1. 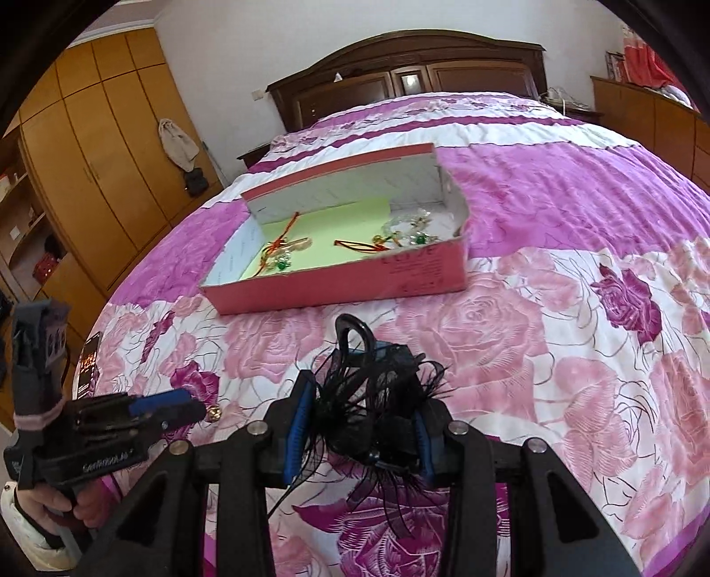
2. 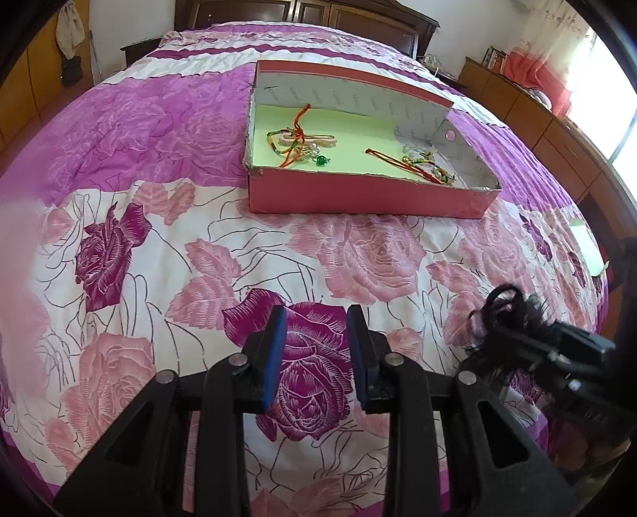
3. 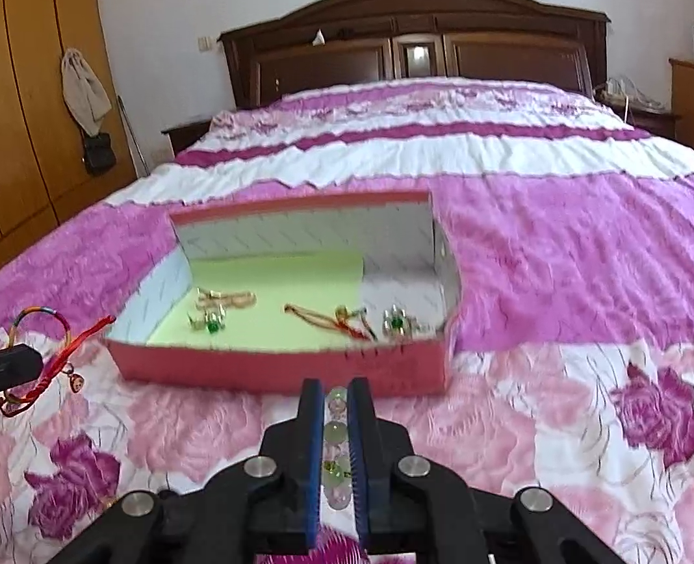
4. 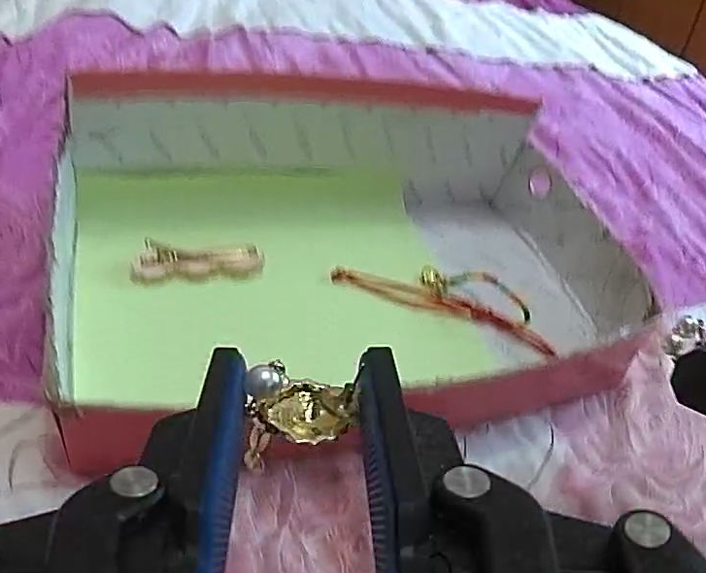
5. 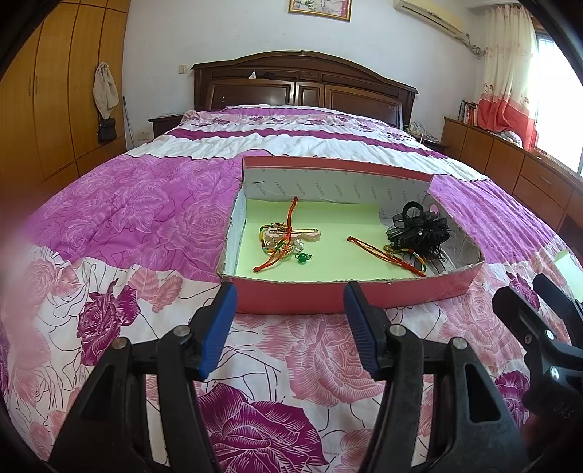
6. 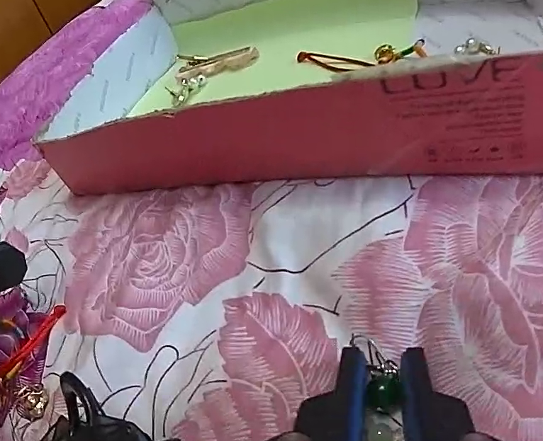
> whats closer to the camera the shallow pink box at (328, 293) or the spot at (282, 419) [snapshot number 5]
the spot at (282, 419)
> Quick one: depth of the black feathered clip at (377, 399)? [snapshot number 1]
0.097 m
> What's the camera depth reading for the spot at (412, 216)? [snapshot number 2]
0.222 m
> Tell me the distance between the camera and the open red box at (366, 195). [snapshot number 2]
0.187 m
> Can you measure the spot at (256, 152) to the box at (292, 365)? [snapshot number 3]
0.885 m
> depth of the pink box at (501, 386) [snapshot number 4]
0.232 m
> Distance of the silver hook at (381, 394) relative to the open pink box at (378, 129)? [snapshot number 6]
0.086 m
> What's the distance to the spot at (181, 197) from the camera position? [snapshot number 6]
0.205 m
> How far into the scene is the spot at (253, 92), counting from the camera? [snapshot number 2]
0.225 m
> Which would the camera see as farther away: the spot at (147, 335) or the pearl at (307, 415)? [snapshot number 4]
the spot at (147, 335)
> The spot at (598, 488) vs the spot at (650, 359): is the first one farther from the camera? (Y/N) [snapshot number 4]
N
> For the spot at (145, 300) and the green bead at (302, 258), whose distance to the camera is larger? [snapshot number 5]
the green bead at (302, 258)
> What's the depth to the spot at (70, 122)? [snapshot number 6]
0.257 m
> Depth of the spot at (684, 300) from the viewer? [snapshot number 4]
0.368 m
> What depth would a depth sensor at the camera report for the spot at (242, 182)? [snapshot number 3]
0.752 m
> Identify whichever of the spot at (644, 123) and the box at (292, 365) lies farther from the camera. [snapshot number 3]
the spot at (644, 123)
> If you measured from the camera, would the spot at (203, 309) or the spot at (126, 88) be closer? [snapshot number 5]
the spot at (203, 309)
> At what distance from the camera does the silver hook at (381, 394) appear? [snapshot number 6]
0.104 m
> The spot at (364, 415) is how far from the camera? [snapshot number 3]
0.098 m
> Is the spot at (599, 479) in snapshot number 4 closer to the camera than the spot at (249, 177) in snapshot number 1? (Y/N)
Y
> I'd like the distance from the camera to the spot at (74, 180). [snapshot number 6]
0.240 m
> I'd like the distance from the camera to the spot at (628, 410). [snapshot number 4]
0.285 m
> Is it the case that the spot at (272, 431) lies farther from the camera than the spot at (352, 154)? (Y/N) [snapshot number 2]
N
